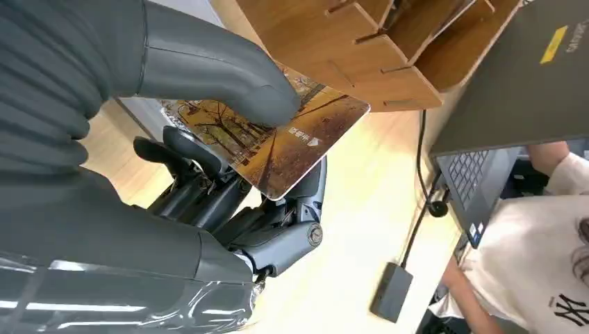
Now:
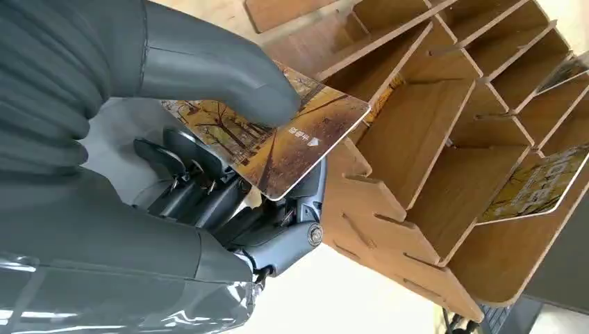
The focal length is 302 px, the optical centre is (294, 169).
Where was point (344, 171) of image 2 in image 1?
[326, 11]
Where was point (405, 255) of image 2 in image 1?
[382, 75]
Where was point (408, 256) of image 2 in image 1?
[384, 75]
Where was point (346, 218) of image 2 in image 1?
[332, 68]
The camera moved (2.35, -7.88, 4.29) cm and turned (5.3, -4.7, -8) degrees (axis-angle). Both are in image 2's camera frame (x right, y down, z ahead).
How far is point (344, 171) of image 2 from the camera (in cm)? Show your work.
In image 1: (326, 11)
Lens distortion: small
Corrected for the turn = (326, 11) rotated by (-5.3, 4.7, 8) degrees = (369, 50)
Parallax in y = 50 − 171 = -121 px
Pixels from centre = 50 − 169 = -119 px
Depth = (focal length × move down − pixels from centre × move ahead) / parallax = (302 × (-7.88) − (-119) × 4.29) / (-121) = (-2379.76 − (-510.51)) / (-121) = -1869.25 / (-121) = 15.4 cm
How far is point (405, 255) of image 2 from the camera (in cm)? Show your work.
In image 1: (382, 75)
Lens distortion: small
Corrected for the turn = (382, 75) rotated by (-5.3, 4.7, 8) degrees = (418, 117)
Parallax in y = 117 − 255 = -138 px
Pixels from centre = 117 − 169 = -52 px
Depth = (focal length × move down − pixels from centre × move ahead) / parallax = (302 × (-7.88) − (-52) × 4.29) / (-138) = (-2379.76 − (-223.08)) / (-138) = -2156.68 / (-138) = 15.6 cm
